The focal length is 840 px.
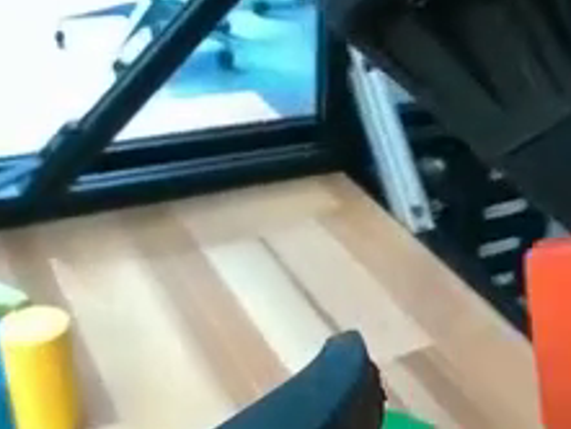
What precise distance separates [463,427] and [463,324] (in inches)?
3.61

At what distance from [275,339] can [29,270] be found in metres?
0.17

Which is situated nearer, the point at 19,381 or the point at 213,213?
the point at 19,381

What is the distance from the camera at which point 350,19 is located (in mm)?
162

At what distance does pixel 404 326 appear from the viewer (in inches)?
19.86

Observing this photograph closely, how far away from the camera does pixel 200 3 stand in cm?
58.4

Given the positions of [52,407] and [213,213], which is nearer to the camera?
[52,407]

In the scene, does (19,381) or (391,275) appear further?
(391,275)

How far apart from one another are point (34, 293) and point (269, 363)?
0.502 feet

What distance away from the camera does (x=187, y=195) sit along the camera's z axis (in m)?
0.65

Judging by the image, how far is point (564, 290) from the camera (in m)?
0.14

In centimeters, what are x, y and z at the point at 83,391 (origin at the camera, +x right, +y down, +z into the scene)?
(-9.9, 9.1, 45.9)

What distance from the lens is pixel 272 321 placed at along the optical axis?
0.51m

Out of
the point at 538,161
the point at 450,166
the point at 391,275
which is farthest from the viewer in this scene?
the point at 450,166

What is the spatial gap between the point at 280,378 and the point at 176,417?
0.06m

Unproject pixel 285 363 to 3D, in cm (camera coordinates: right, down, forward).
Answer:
(0.2, 8.3, 47.6)

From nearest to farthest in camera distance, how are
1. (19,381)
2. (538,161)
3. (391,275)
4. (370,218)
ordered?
(538,161) < (19,381) < (391,275) < (370,218)

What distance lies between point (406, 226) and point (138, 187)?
0.19 metres

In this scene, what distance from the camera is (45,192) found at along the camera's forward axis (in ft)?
1.97

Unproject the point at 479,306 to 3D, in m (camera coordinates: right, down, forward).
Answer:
(0.124, 0.059, 0.523)

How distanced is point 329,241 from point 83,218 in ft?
0.55

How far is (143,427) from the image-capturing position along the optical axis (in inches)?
17.10

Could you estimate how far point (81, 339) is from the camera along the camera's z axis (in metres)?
0.50
